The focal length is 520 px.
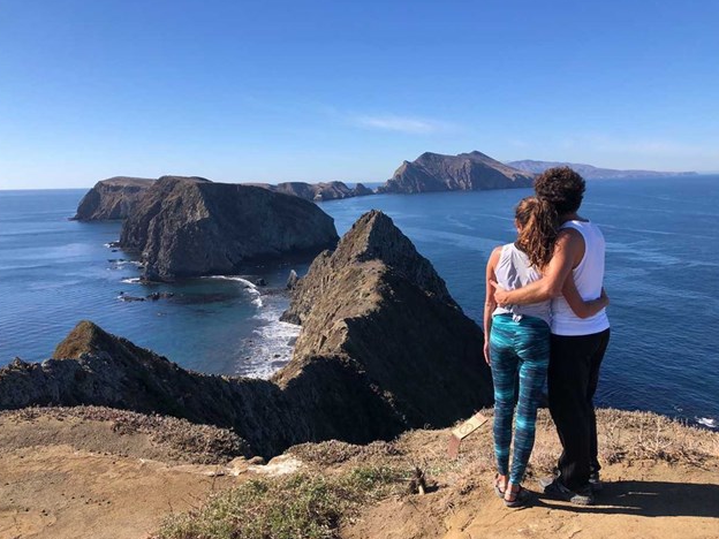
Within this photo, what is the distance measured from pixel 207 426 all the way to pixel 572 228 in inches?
488

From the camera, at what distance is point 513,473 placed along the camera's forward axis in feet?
19.3

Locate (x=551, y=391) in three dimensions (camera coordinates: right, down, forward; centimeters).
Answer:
(210, 134, 567)

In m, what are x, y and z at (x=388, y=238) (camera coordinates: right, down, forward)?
(3.34, -3.44, 58.89)

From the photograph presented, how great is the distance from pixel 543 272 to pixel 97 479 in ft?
32.3

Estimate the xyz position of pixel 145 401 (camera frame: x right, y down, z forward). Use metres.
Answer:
(-8.00, 4.95, 19.28)

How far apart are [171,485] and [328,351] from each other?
2062cm

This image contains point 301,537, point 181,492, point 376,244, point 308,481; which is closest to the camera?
point 301,537

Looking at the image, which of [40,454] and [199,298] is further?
[199,298]

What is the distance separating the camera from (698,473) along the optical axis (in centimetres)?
655

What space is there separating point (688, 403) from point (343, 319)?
2524 centimetres

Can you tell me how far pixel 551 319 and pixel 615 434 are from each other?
6.41 m

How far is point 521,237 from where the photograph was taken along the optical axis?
543 centimetres

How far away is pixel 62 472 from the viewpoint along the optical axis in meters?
11.0

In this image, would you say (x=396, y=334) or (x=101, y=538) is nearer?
(x=101, y=538)

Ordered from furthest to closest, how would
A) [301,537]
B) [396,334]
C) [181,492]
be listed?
[396,334] > [181,492] > [301,537]

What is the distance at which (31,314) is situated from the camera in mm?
67260

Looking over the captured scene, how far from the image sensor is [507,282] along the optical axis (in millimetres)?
5635

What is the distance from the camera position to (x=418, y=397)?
30829 mm

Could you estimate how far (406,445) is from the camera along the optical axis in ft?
47.9

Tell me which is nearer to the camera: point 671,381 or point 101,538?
point 101,538

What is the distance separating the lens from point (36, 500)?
32.1 feet

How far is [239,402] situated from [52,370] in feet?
22.7
